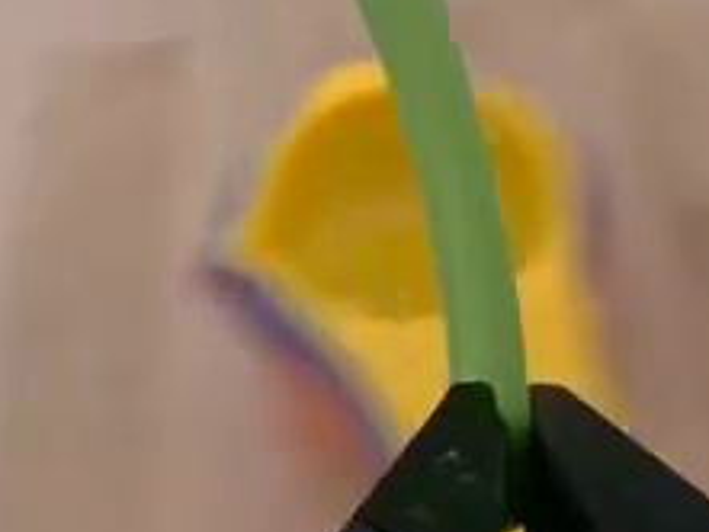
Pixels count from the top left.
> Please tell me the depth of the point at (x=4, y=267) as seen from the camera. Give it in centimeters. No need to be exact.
Close to 29 cm.
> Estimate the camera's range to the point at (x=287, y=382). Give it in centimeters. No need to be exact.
The camera is 26 cm from the point at (x=287, y=382).
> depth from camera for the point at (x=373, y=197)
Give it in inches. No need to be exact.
Maybe 9 in.
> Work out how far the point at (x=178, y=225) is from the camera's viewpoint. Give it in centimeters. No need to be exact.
Its depth is about 29 cm.
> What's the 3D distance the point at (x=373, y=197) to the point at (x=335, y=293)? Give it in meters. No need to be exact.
Roughly 0.03 m.
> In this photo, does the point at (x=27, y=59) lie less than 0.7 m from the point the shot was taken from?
yes
